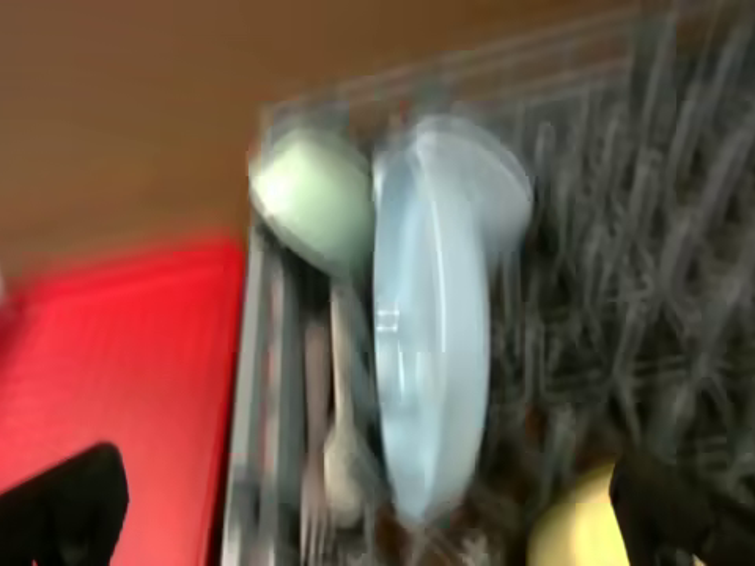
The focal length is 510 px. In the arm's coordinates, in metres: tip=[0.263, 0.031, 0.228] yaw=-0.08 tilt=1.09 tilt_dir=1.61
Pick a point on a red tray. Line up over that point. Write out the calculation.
Red tray: pixel (99, 360)
Where the gripper would land: below the image
Gap right in the image ≈ -0.302 m
Gap up in the image ≈ 0.186 m
Image right, in the arm's axes = (cos(yaw), sin(yaw)) = (cos(-0.08), sin(-0.08)) = (0.997, -0.080)
Image up, in the arm's axes = (-sin(yaw), cos(yaw)) = (0.080, 0.997)
Move = gap right × image right + gap up × image up = -0.302 × (0.997, -0.080) + 0.186 × (0.080, 0.997) = (-0.286, 0.210) m
Target = tip + move = (0.263, 0.031) + (-0.286, 0.210) = (-0.023, 0.241) m
Length of the move = √((-0.286)² + 0.210²) = 0.355 m
Lined up already (within 0.02 m)? 0.355 ≥ 0.02, so no
